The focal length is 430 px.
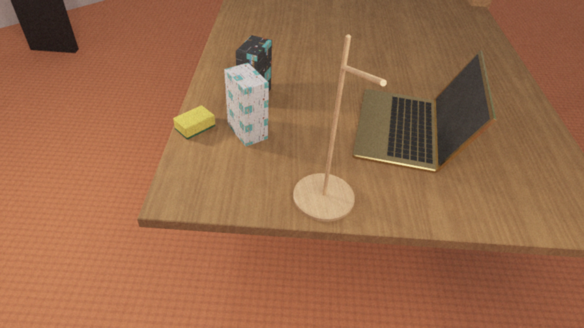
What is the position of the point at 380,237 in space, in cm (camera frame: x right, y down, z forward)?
(18.5, 15.3, 90.1)

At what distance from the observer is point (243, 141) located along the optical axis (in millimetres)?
1078

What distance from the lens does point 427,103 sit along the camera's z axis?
1.234m

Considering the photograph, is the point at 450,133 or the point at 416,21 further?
the point at 416,21

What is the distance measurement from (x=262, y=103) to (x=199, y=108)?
0.200 meters

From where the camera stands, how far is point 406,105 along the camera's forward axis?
1.220m

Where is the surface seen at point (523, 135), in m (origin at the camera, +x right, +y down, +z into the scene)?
(0.628, -0.077, 1.168)

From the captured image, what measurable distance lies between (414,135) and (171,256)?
3.285 feet

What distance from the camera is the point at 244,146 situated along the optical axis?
107.7 cm

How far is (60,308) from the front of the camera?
1.436 metres

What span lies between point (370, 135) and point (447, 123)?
0.639 ft

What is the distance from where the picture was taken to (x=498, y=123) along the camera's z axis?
120.1 cm

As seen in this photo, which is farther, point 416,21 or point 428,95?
point 416,21

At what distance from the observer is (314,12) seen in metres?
1.660

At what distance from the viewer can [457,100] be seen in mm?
1105

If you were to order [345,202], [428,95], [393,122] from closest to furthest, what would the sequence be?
[345,202]
[393,122]
[428,95]

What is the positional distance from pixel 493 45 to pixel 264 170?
1.039 meters
